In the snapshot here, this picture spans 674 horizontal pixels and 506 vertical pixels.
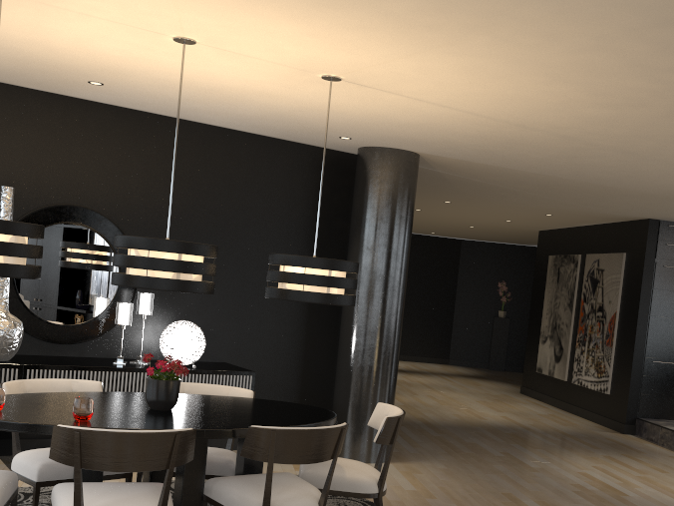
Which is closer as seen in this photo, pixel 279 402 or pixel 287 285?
pixel 287 285

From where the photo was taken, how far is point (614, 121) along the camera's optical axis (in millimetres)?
5561

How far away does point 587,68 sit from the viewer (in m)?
4.43

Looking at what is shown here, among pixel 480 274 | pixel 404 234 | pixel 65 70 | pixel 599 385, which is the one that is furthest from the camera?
pixel 480 274

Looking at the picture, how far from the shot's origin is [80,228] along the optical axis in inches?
274

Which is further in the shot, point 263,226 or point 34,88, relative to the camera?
point 263,226

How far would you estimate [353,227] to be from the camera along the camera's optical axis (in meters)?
7.78

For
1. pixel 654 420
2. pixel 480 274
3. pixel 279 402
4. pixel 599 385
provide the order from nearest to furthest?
pixel 279 402
pixel 654 420
pixel 599 385
pixel 480 274

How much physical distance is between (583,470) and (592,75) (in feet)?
15.6

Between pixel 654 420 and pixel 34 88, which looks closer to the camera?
pixel 34 88

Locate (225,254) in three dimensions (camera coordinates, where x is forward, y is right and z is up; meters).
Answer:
(7.59, -0.94, -0.02)

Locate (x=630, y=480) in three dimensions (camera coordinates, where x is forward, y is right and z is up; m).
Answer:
(7.81, 2.71, -2.09)

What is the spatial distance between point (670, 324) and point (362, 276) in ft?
17.0

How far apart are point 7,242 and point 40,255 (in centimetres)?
22

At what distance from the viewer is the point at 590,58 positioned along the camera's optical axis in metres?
4.25

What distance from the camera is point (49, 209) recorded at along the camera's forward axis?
684 cm

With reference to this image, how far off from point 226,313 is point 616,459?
14.3 feet

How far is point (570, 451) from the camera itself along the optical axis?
910cm

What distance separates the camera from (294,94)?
590cm

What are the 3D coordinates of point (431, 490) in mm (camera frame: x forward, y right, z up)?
(6726, 735, -1856)

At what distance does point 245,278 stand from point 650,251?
5.68 m

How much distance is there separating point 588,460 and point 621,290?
3343 millimetres

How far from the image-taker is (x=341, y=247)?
8.17m
